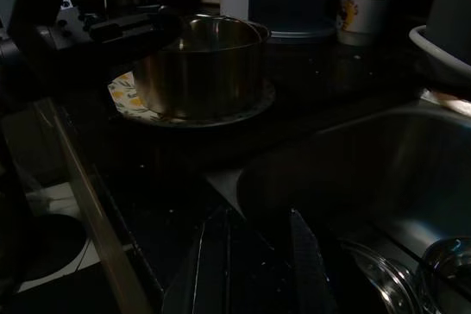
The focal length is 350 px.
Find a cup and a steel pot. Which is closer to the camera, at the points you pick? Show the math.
Cup: pixel (362, 10), depth ≈ 58.7 cm
Steel pot: pixel (207, 76), depth ≈ 31.7 cm
Depths: 31.7 < 58.7
Closer to the camera: steel pot
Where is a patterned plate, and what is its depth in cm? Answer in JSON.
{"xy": [130, 105], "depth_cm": 35.7}
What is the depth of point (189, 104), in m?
0.332
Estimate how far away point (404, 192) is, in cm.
50.8
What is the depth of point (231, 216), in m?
0.235
